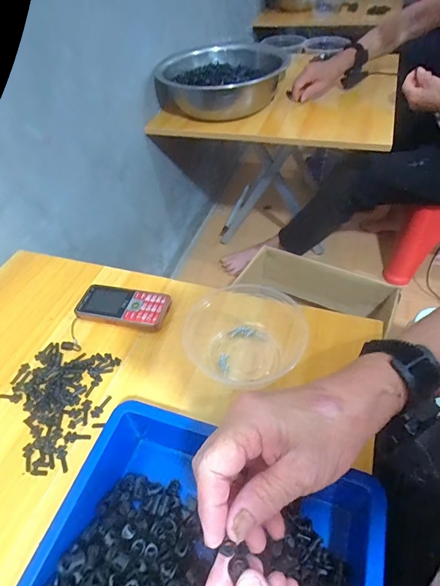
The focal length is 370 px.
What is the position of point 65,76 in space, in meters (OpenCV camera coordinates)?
(-0.297, -0.418, 0.707)

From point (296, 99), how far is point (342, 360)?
0.83 metres

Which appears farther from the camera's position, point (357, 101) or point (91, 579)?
point (357, 101)

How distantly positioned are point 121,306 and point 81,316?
59 millimetres

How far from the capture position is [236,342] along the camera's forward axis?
46.9 centimetres

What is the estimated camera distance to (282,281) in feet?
3.40

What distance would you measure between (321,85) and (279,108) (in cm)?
12.0

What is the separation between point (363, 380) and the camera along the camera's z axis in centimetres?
25.4

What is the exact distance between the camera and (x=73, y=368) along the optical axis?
1.505 ft

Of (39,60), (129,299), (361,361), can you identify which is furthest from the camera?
(39,60)

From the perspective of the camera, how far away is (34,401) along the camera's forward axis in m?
0.43

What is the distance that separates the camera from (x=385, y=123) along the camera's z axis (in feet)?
3.52

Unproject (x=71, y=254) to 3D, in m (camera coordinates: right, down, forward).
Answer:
(-0.319, -0.082, 0.790)

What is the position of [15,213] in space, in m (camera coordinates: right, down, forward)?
(-0.359, -0.140, 0.645)

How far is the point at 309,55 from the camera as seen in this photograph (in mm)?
1161

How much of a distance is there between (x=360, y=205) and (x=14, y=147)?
0.90 m

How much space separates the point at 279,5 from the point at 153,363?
77.12 inches

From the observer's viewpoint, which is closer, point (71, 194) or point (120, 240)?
point (71, 194)

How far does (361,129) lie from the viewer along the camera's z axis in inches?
43.29

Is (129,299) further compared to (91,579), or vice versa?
(129,299)

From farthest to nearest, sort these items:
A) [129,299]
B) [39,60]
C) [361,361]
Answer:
[39,60] → [129,299] → [361,361]

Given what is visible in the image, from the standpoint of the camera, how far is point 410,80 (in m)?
0.83

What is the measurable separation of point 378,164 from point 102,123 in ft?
2.25
